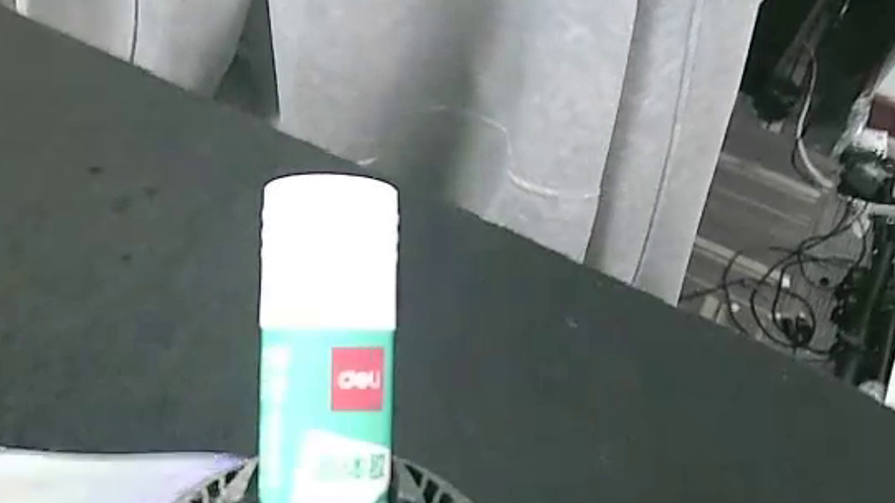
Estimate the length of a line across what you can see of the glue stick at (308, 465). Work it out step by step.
Real span ≈ 2.2 cm
Edge pixels: (258, 464), (390, 467)
Apparent span = √((390 - 258)² + (467 - 464)²) = 132 px
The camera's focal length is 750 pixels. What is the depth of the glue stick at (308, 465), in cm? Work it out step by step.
Distance = focal length · real span / apparent span = 750 · 2.2 / 132 = 12.5 cm
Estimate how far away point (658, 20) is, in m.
0.556
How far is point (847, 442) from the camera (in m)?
0.371
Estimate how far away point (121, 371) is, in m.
0.391
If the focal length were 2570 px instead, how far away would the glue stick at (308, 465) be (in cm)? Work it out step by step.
Distance = focal length · real span / apparent span = 2570 · 2.2 / 132 = 42.8 cm
